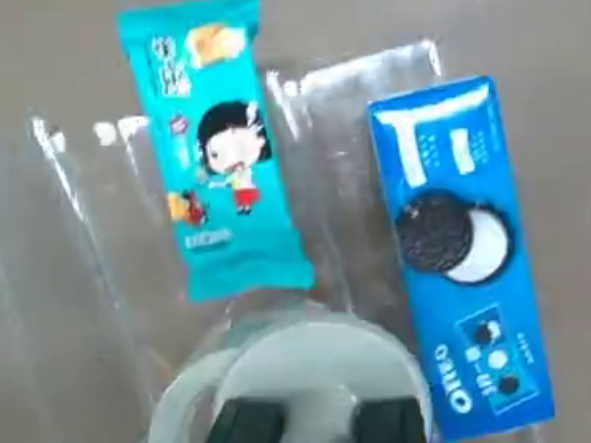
<question>If you stretched a string from the teal snack pack at (190, 48) straight to the blue Oreo box at (440, 136), how long would it be?</question>
<answer>Around 0.117m</answer>
<question>Does the blue Oreo box surpass 0.03m in width? Return a boolean.</question>
<answer>True</answer>
<question>Report the longest visible dimension of the blue Oreo box.</question>
<answer>Around 0.173m</answer>
<question>From this vantage point, how far off is the teal snack pack at (190, 48)?</question>
<answer>Around 0.240m</answer>
